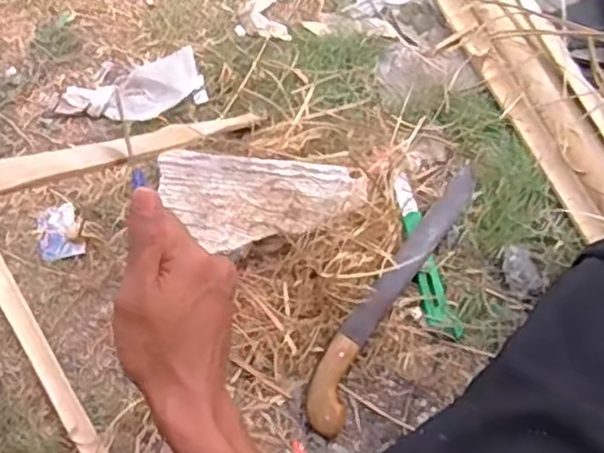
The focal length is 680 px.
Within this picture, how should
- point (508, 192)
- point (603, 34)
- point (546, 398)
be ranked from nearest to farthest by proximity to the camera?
point (546, 398) → point (508, 192) → point (603, 34)

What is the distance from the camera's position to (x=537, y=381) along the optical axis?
0.563 m

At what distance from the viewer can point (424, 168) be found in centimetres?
78.6

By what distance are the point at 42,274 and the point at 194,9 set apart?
1.251ft

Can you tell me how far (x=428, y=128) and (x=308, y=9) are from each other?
0.223 metres

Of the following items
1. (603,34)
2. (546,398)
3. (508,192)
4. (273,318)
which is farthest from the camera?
(603,34)

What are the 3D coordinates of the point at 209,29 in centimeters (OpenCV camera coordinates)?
(-11.7, -24.9, 83.9)

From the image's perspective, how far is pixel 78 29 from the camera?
0.832 metres

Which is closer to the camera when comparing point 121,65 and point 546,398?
point 546,398

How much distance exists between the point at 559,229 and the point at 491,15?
27.5 cm

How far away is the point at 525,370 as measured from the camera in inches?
22.74

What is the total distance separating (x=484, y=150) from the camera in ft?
2.605

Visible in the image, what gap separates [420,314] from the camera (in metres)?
0.736

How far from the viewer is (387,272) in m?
0.713

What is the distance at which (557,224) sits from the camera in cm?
77.2

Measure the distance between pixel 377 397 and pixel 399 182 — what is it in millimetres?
237

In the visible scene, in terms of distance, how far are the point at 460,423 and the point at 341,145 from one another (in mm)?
345

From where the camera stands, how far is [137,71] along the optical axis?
815mm

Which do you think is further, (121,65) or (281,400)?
(121,65)

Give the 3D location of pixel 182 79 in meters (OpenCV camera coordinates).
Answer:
(-0.144, -0.177, 0.802)

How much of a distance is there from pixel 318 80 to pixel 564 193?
31.0 cm

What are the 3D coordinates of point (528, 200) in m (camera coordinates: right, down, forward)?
(0.253, -0.030, 0.778)

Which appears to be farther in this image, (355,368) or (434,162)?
(434,162)
